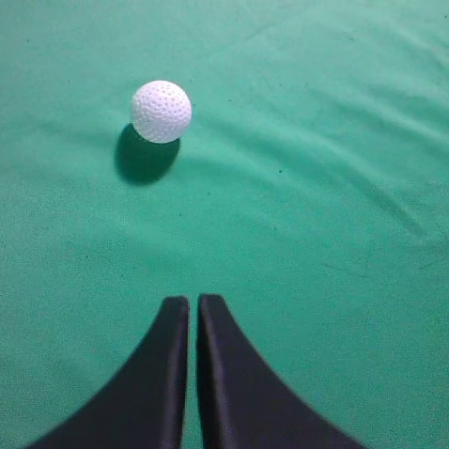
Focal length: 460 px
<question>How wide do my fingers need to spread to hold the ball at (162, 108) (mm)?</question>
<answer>34 mm</answer>
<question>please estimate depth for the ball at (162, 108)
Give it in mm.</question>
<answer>258 mm</answer>
